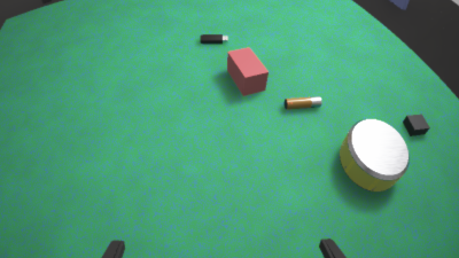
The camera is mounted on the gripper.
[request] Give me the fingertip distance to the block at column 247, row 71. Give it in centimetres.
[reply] 28.0
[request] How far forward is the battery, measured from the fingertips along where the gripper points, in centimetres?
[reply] 25.3
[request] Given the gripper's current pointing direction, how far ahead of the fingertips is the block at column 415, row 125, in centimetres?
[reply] 21.2
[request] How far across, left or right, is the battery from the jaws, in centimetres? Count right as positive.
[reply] 12.0
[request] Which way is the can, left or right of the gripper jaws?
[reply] right
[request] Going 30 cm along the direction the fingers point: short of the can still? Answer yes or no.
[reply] No.
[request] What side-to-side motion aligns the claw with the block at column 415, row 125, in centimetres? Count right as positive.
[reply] 28.9
